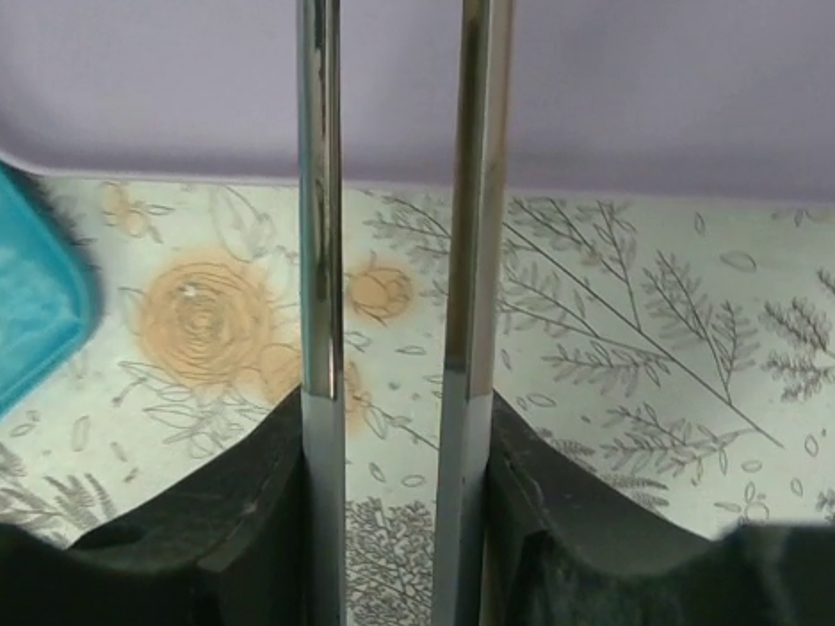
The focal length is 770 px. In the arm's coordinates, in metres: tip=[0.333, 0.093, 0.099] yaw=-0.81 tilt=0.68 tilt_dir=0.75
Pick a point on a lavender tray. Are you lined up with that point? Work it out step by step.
Lavender tray: at (768, 56)
Spot straight below the gripper: (399, 299)
Offset right in the picture ≈ 0.109 m
Offset up in the picture ≈ 0.072 m
Picture right, in the arm's axes = (cos(yaw), sin(yaw)) = (cos(-0.81), sin(-0.81)) = (0.689, -0.724)
Picture up, in the arm's axes = (-sin(yaw), cos(yaw)) = (0.724, 0.689)
Move = offset right × picture right + offset up × picture up = 0.109 × (0.689, -0.724) + 0.072 × (0.724, 0.689) = (0.127, -0.029) m
Goal = tip + move = (0.333, 0.093) + (0.127, -0.029) = (0.460, 0.064) m
Length of the move = √(0.127² + (-0.029)²) = 0.130 m
Lined up (within 0.02 m)? 0.130 ≥ 0.02, so no
